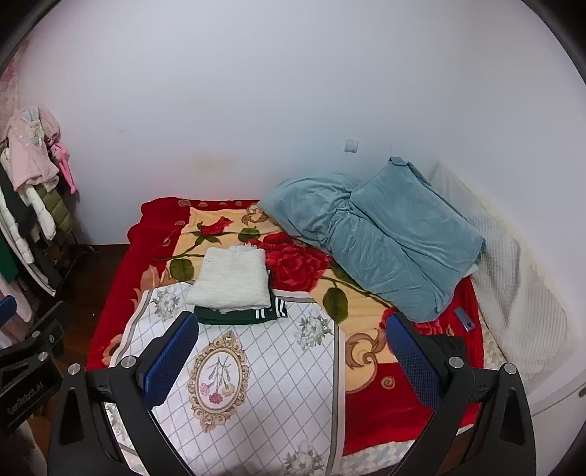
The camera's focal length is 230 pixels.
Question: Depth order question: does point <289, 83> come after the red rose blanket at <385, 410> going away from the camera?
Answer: yes

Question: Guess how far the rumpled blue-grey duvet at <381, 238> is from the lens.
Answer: That's 94.4 cm.

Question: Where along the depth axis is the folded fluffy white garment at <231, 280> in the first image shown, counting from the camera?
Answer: It's 75.7 cm away.

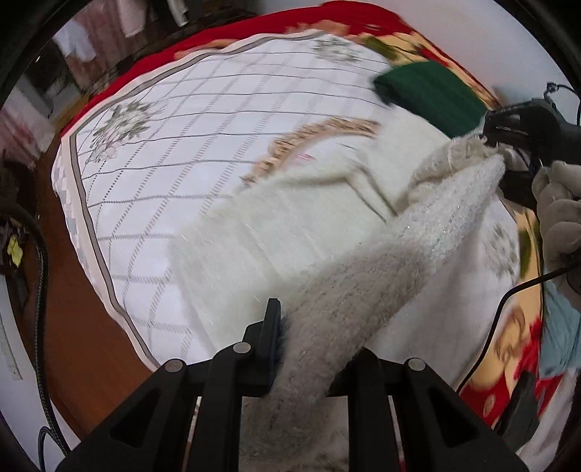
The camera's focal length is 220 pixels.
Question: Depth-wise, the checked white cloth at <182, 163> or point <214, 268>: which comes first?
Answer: Point <214, 268>, I think.

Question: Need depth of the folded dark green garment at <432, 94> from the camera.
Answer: 30.7 cm.

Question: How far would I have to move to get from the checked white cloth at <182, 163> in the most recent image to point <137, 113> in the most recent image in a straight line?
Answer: roughly 18.0 cm

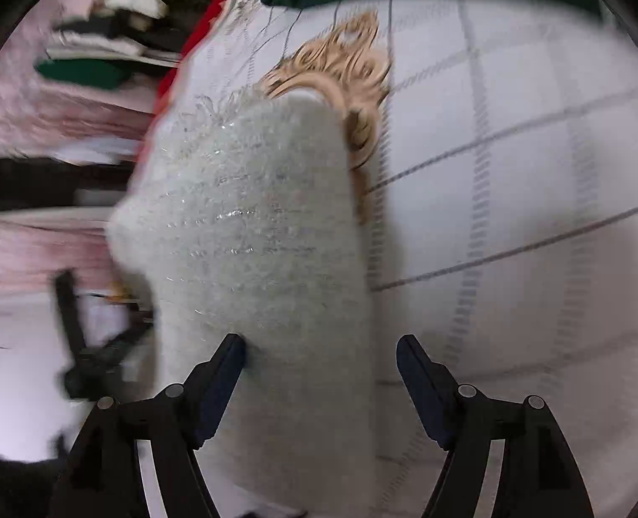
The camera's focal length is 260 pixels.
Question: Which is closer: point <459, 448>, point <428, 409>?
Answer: That would be point <459, 448>.

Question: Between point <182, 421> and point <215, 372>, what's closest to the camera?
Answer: Point <182, 421> is nearer the lens.

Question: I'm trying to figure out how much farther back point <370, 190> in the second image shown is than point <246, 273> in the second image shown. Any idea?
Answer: About 5.3 cm further away.

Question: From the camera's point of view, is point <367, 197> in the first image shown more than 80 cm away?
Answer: yes

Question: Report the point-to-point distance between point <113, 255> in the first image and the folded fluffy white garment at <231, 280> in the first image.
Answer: roughly 143.1 cm

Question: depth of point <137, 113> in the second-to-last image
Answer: Looks like 28.2 cm.

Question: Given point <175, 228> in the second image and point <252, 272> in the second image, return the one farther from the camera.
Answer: Probably point <175, 228> in the second image.

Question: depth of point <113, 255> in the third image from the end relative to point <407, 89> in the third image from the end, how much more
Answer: Around 49.4 cm, I think.

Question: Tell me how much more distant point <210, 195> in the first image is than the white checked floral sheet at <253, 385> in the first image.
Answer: The gap is 70.2 cm.

